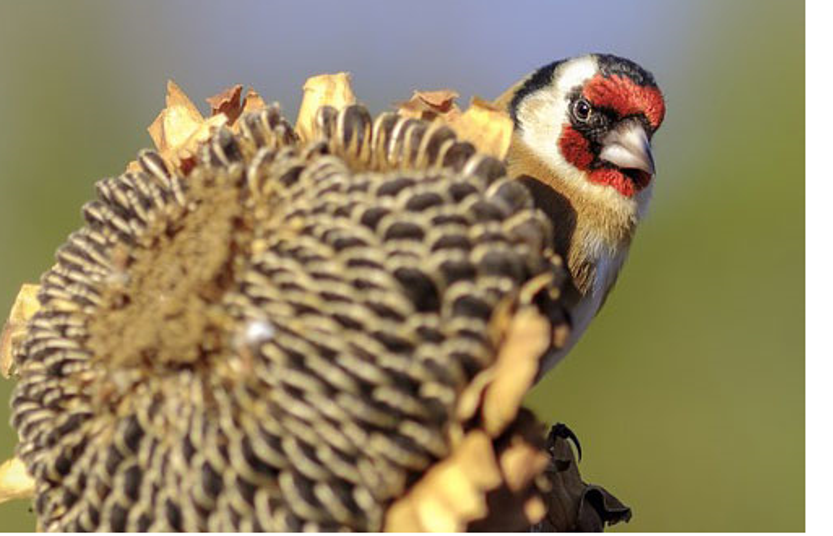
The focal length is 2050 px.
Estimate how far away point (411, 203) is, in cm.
20.4
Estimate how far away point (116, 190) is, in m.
0.218
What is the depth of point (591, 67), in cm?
32.2
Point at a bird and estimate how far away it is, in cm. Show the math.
Pixel: (585, 168)
Edge pixels: (575, 343), (588, 54)
Span in the image = sqrt((588 - 575)**2 + (343 - 54)**2) = 289 px
Real span ~ 4.5 cm
Distance = focal length * real span / span in the image = 2050 * 4.5 / 289 = 31.9 cm
